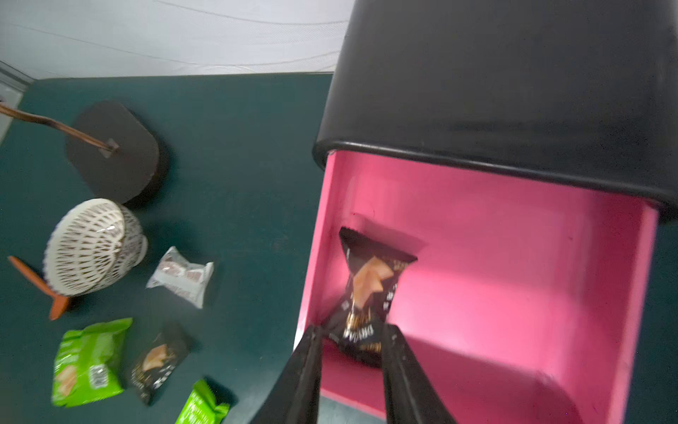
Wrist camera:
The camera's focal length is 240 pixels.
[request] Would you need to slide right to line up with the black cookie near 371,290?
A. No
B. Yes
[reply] B
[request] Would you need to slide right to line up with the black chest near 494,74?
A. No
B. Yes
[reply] B
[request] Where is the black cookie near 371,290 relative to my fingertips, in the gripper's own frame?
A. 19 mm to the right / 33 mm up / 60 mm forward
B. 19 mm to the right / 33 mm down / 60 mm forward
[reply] B
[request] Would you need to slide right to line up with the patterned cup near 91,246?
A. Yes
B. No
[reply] B
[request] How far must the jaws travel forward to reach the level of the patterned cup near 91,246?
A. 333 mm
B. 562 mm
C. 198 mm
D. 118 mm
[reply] C
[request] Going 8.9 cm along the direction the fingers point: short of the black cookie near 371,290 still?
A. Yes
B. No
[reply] B
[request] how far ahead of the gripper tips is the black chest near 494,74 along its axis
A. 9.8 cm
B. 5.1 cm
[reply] A
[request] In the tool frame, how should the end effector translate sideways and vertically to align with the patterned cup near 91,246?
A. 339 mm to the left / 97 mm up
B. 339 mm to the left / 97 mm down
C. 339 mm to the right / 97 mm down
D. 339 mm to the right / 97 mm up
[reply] B
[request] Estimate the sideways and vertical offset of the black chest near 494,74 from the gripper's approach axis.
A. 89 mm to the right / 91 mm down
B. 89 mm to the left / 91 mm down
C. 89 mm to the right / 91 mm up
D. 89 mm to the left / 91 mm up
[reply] C
